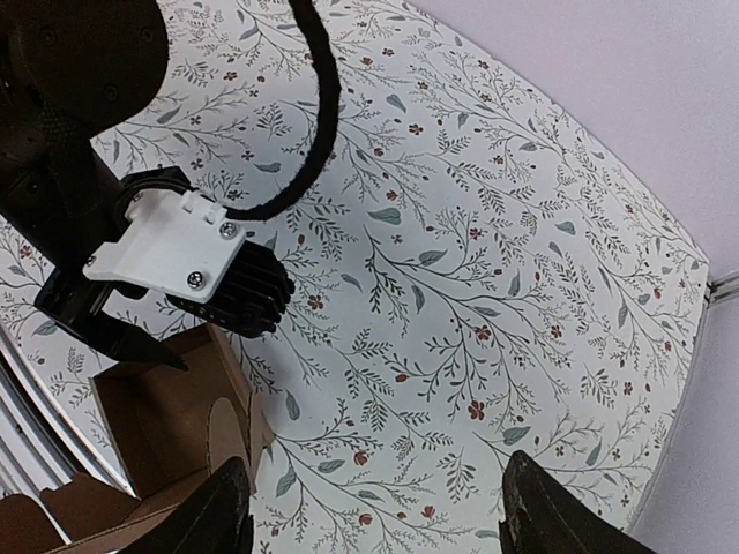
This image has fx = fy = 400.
Which lies at the greater depth: the spot at pixel (522,324) or the spot at pixel (338,28)? Answer in a sentence.
The more distant is the spot at pixel (338,28).
Need to know the nearer one: the spot at pixel (224,492) or the spot at pixel (655,319). Answer in a sentence.
It's the spot at pixel (224,492).
nearer the camera? the spot at pixel (486,214) or the spot at pixel (492,365)
Answer in a sentence.
The spot at pixel (492,365) sits closer.
So how far away from us is the spot at pixel (151,399) in this picture? No need to be exact. Tell me briefly.
Depth: 29 cm.
